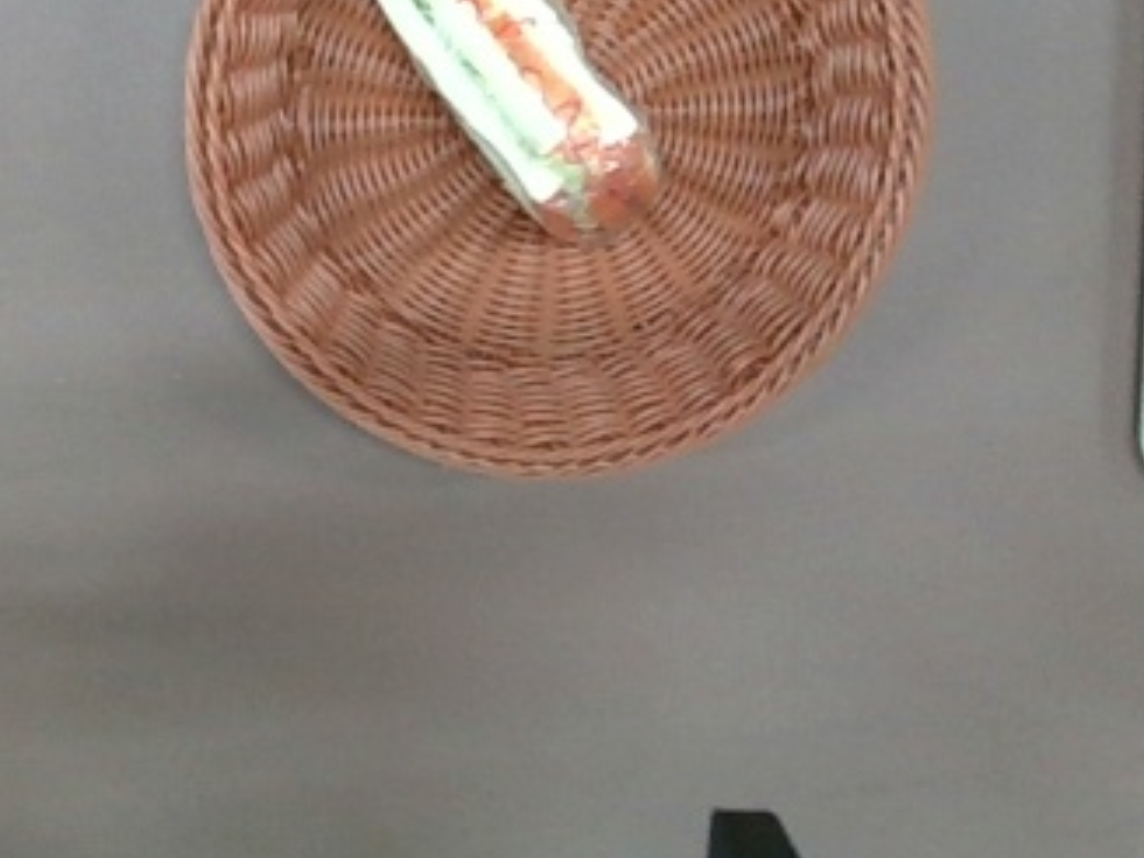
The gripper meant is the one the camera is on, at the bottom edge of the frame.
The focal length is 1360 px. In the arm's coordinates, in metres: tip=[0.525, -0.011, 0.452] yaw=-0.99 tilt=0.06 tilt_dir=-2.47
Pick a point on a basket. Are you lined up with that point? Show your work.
Basket: pixel (341, 239)
Spot straight below the gripper: (379, 291)
Offset right in the image ~ -0.016 m
Offset up in the image ~ 0.023 m
Image right, in the arm's axes = (cos(yaw), sin(yaw)) = (cos(-0.99), sin(-0.99)) = (0.549, -0.836)
Image up, in the arm's axes = (-sin(yaw), cos(yaw)) = (0.836, 0.549)
Move = offset right * image right + offset up * image up = -0.016 * (0.549, -0.836) + 0.023 * (0.836, 0.549) = (0.010, 0.026) m
Target = tip + move = (0.525, -0.011) + (0.010, 0.026) = (0.535, 0.015) m
Distance to move = sqrt(0.010**2 + 0.026**2) = 0.028 m
Lined up (within 0.02 m)? 0.028 >= 0.02, so no
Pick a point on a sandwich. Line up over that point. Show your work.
Sandwich: pixel (505, 54)
Spot straight below the gripper: (379, 291)
Offset right in the image ~ 0.048 m
Offset up in the image ~ 0.099 m
Image right, in the arm's axes = (cos(yaw), sin(yaw)) = (cos(-0.99), sin(-0.99)) = (0.549, -0.836)
Image up, in the arm's axes = (-sin(yaw), cos(yaw)) = (0.836, 0.549)
Move = offset right * image right + offset up * image up = 0.048 * (0.549, -0.836) + 0.099 * (0.836, 0.549) = (0.109, 0.014) m
Target = tip + move = (0.525, -0.011) + (0.109, 0.014) = (0.634, 0.003) m
Distance to move = sqrt(0.109**2 + 0.014**2) = 0.110 m
Lined up to begin with (within 0.02 m)? 0.110 >= 0.02, so no
